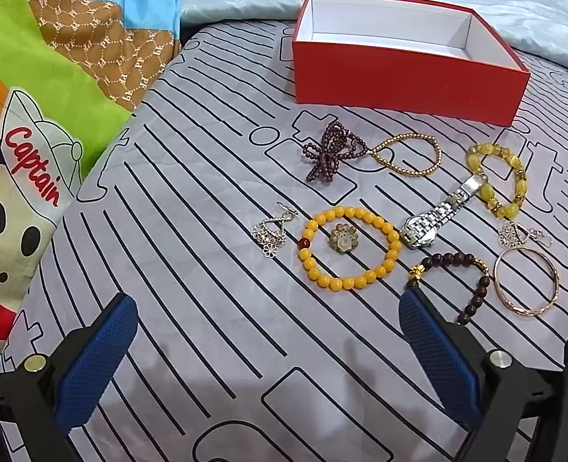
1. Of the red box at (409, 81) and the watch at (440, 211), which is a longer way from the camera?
the red box
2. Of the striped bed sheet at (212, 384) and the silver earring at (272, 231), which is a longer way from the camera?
the silver earring
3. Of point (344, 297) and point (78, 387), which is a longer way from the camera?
point (344, 297)
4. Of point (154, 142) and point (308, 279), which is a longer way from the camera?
point (154, 142)
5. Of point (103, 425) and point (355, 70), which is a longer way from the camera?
point (355, 70)
